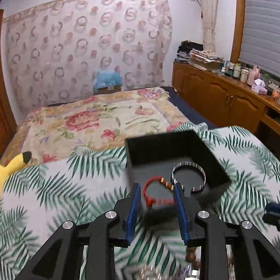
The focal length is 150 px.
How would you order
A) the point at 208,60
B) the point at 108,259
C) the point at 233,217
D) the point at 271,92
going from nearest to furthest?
the point at 108,259, the point at 233,217, the point at 271,92, the point at 208,60

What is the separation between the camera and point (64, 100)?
178.2cm

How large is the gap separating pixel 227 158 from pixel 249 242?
0.271 m

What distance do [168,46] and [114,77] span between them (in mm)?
890

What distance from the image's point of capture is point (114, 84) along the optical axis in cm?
181.3

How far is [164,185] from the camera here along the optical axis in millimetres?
226

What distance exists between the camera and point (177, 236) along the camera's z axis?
162 mm

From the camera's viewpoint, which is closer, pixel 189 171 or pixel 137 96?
pixel 189 171

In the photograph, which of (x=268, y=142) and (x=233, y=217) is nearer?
(x=233, y=217)

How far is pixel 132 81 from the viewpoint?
1951 millimetres

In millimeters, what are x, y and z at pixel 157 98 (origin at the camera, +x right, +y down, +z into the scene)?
(155, -385, 1277)

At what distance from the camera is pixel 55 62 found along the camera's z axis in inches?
56.85

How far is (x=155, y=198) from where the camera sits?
209mm

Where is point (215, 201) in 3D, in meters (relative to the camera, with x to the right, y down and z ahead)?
(0.119, 0.098, 0.194)

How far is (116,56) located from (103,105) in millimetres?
1000

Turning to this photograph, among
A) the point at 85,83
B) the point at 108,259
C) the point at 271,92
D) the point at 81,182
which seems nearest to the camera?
the point at 108,259

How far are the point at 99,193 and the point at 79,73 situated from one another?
6.205ft

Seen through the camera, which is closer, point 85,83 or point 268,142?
point 268,142

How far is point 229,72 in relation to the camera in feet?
4.489

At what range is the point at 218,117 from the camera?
1.396 meters

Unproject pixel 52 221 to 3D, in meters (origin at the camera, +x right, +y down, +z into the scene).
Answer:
(-0.146, 0.123, 0.175)

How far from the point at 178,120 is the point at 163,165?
0.747 m

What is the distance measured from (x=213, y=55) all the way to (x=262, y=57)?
1.989 ft
